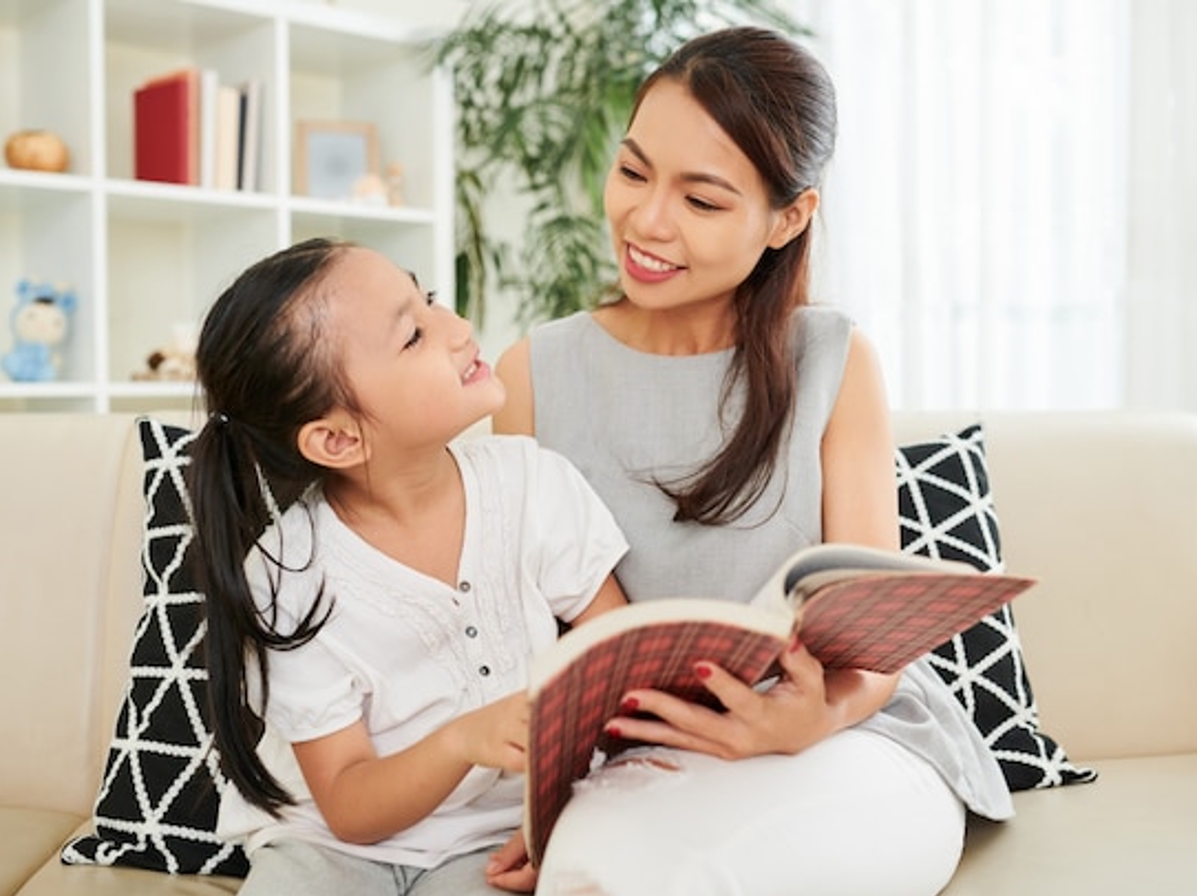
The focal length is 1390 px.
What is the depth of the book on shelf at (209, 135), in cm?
310.7
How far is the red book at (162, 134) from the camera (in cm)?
310.0
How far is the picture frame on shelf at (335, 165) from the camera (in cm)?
341.0
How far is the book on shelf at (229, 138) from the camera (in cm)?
315.0
